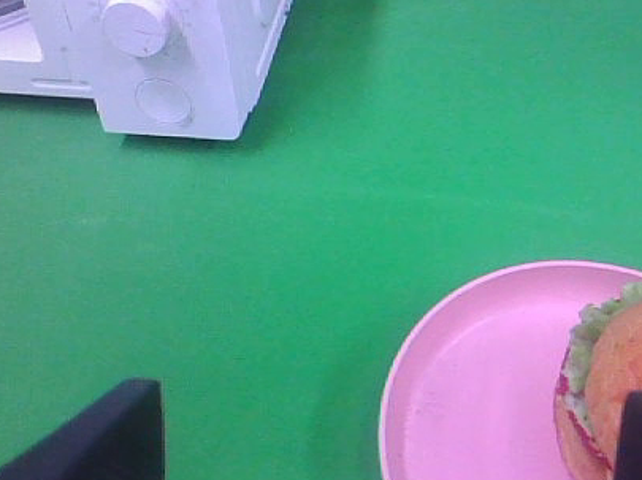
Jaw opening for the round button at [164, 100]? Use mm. 35 millimeters
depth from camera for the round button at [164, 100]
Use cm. 51.4 centimeters
